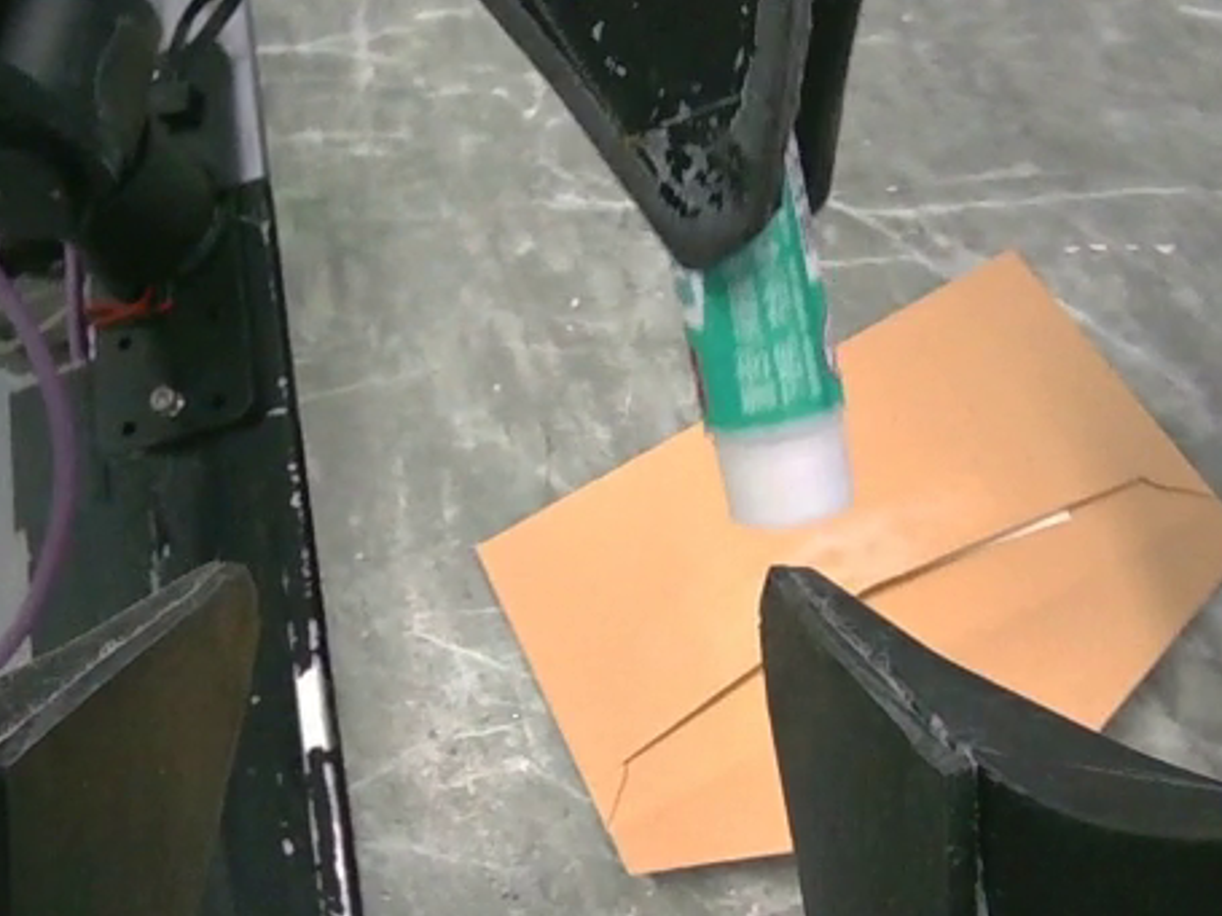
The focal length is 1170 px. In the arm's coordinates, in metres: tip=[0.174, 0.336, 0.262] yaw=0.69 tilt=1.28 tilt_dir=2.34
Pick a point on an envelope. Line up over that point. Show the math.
Envelope: at (1040, 541)
Spot straight below the gripper: (730, 802)
Gap right in the picture ≈ 0.103 m
Gap up in the picture ≈ 0.078 m
Picture right, in the arm's axes = (cos(yaw), sin(yaw)) = (cos(0.69), sin(0.69)) = (0.771, 0.637)
Picture up, in the arm's axes = (-sin(yaw), cos(yaw)) = (-0.637, 0.771)
Move = gap right × picture right + gap up × picture up = 0.103 × (0.771, 0.637) + 0.078 × (-0.637, 0.771) = (0.030, 0.126) m
Target = tip + move = (0.174, 0.336) + (0.030, 0.126) = (0.204, 0.462) m
Length of the move = √(0.030² + 0.126²) = 0.130 m
Lined up before the move (within 0.02 m)? 0.130 ≥ 0.02, so no
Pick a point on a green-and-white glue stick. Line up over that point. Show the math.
Green-and-white glue stick: at (764, 361)
Spot straight below the gripper: (730, 802)
Gap right in the picture ≈ 0.034 m
Gap up in the picture ≈ 0.027 m
Picture right, in the arm's axes = (cos(yaw), sin(yaw)) = (cos(0.69), sin(0.69)) = (0.771, 0.637)
Picture up, in the arm's axes = (-sin(yaw), cos(yaw)) = (-0.637, 0.771)
Move = gap right × picture right + gap up × picture up = 0.034 × (0.771, 0.637) + 0.027 × (-0.637, 0.771) = (0.009, 0.042) m
Target = tip + move = (0.174, 0.336) + (0.009, 0.042) = (0.183, 0.378) m
Length of the move = √(0.009² + 0.042²) = 0.043 m
Lined up before the move (within 0.02 m)? 0.043 ≥ 0.02, so no
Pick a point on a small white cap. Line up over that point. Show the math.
Small white cap: at (788, 482)
Spot straight below the gripper: (730, 802)
Gap right in the picture ≈ 0.036 m
Gap up in the picture ≈ 0.015 m
Picture right, in the arm's axes = (cos(yaw), sin(yaw)) = (cos(0.69), sin(0.69)) = (0.771, 0.637)
Picture up, in the arm's axes = (-sin(yaw), cos(yaw)) = (-0.637, 0.771)
Move = gap right × picture right + gap up × picture up = 0.036 × (0.771, 0.637) + 0.015 × (-0.637, 0.771) = (0.018, 0.034) m
Target = tip + move = (0.174, 0.336) + (0.018, 0.034) = (0.192, 0.370) m
Length of the move = √(0.018² + 0.034²) = 0.038 m
Lined up before the move (within 0.02 m)? 0.038 ≥ 0.02, so no
